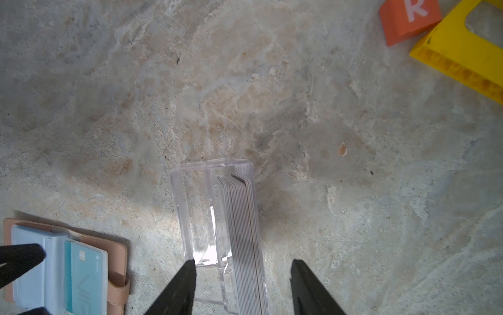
To bring the tool in line with the tan card holder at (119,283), nudge it left.
The TCP, moving up or down in the tool frame to center on the teal credit card, needs to go 11.8 cm down.
The left-right offset of the teal credit card with respect to the end effector is 18.5 cm to the left.
Aiming the end effector at the tan card holder requires, in the camera image, a move down.
In the gripper's forward direction, the gap from the tips to the teal credit card measures 6.5 cm.
